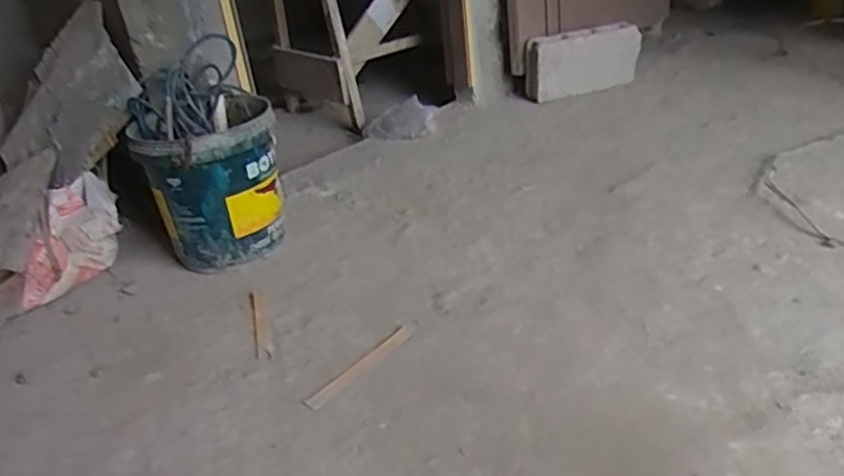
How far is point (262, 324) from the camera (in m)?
1.297
